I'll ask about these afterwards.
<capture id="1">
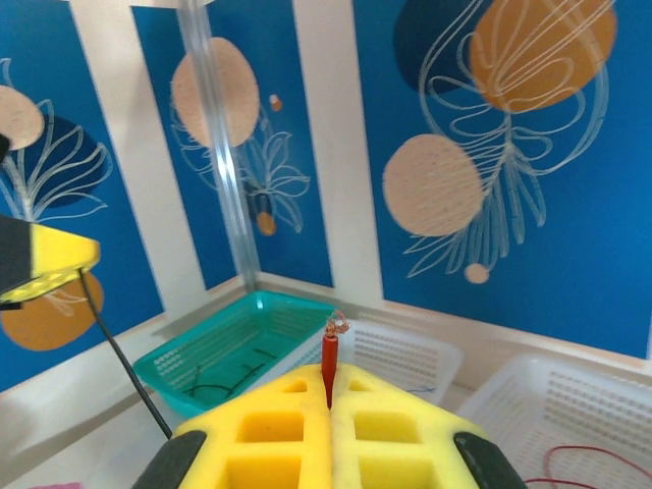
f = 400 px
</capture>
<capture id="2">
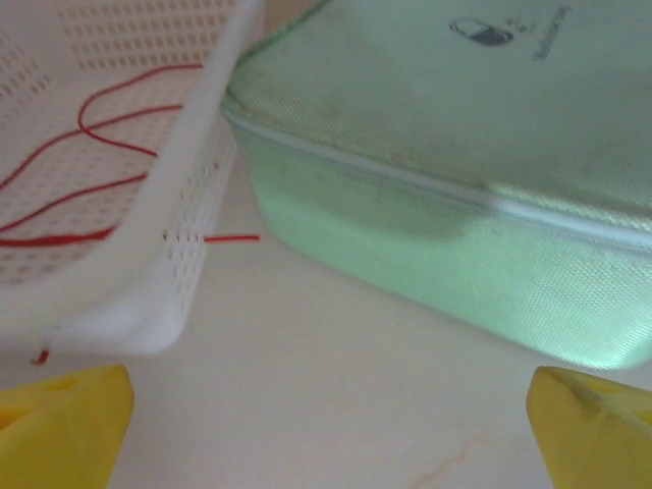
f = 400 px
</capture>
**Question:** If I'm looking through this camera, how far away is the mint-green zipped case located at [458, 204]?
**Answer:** 136 mm.

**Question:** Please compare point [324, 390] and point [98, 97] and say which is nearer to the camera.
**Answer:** Point [324, 390].

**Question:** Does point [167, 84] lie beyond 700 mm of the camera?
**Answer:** No.

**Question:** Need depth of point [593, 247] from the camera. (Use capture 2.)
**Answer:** 124 mm.

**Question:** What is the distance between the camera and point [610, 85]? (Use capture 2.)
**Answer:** 162 mm.

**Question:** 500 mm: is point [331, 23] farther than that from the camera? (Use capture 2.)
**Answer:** No.

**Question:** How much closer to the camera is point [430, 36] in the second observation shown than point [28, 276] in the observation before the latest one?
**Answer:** 38 mm.

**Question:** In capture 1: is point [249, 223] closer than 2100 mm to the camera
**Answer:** Yes.

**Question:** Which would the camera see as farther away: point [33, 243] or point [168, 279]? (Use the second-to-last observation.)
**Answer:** Point [168, 279].

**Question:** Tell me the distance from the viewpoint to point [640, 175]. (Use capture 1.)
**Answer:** 466 mm.

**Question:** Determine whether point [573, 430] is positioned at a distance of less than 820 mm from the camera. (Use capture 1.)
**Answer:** Yes.

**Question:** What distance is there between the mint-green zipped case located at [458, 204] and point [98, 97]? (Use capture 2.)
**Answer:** 359 mm.

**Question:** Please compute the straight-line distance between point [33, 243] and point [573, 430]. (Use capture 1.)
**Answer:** 684 mm.

